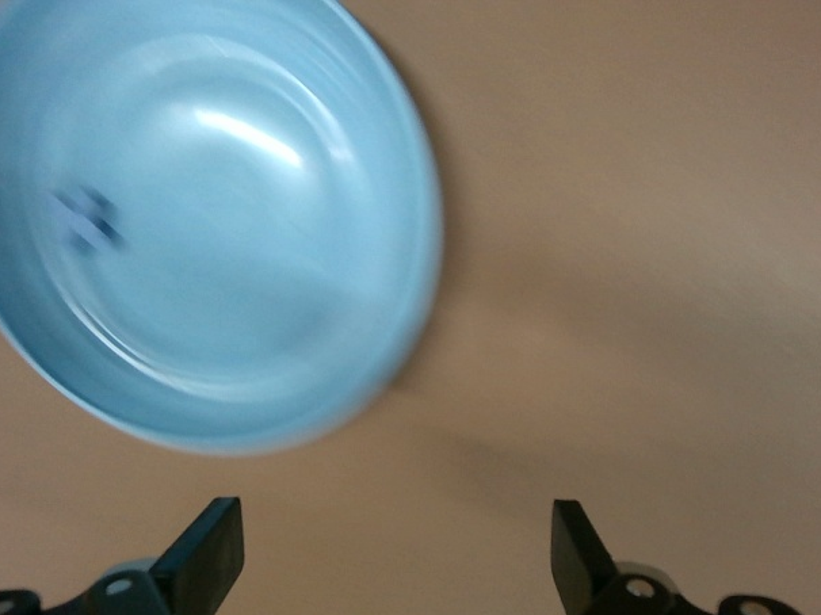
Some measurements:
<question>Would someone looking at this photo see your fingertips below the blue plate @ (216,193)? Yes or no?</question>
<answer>Yes.</answer>
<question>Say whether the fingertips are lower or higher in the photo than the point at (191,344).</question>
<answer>Lower.</answer>
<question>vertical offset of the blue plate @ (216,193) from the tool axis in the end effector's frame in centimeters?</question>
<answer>11.6 cm up.</answer>
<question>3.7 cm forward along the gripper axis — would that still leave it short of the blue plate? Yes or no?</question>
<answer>Yes.</answer>
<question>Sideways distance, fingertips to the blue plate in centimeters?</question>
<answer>8.1 cm to the left.</answer>
